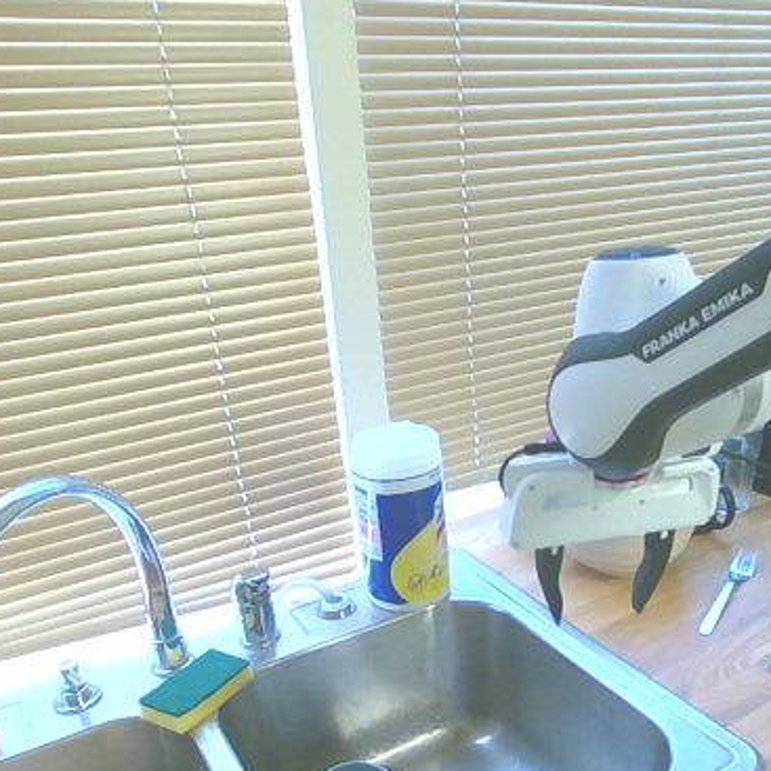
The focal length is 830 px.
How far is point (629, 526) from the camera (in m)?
0.75
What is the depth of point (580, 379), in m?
0.55
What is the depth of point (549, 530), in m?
0.73
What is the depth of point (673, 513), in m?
0.76
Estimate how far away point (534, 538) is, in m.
0.73
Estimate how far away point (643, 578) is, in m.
0.79
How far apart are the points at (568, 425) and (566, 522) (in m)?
0.18
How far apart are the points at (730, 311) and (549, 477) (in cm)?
27.0
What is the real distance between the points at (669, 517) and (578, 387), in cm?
25.5
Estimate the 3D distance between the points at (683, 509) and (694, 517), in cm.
1.6
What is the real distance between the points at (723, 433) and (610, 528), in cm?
18.2
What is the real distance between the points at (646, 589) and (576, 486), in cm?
15.3
